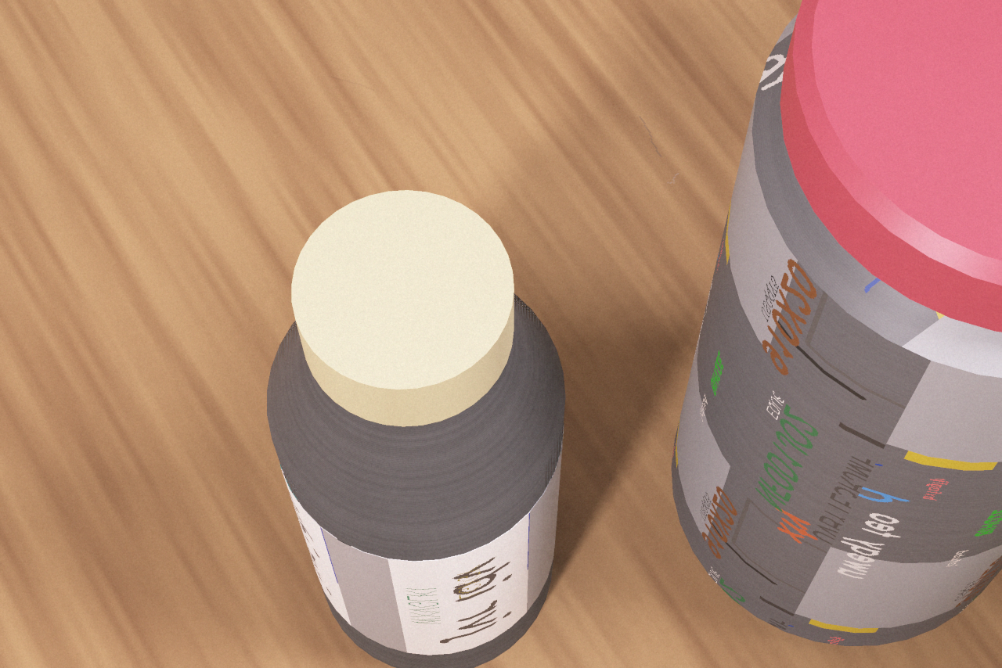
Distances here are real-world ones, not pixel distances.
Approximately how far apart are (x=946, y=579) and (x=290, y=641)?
12.5cm

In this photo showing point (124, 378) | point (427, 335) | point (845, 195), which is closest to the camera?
point (845, 195)

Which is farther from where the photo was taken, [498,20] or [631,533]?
[498,20]

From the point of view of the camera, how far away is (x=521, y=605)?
0.315m

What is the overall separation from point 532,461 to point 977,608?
0.405 feet

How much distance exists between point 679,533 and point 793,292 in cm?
12.5

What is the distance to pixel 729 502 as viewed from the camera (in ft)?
0.982

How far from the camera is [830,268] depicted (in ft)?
0.718

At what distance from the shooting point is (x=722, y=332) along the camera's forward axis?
266mm

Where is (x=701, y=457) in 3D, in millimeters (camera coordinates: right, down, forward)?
(35, 22, 305)

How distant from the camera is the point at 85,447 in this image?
35.3 cm

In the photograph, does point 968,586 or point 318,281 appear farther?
point 968,586

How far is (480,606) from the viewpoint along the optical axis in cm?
29.8

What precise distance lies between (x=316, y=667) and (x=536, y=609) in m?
0.044

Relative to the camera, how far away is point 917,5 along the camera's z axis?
21.4 cm

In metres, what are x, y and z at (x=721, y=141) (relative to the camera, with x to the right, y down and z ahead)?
(0.049, -0.043, 0.383)

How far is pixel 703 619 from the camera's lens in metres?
0.337
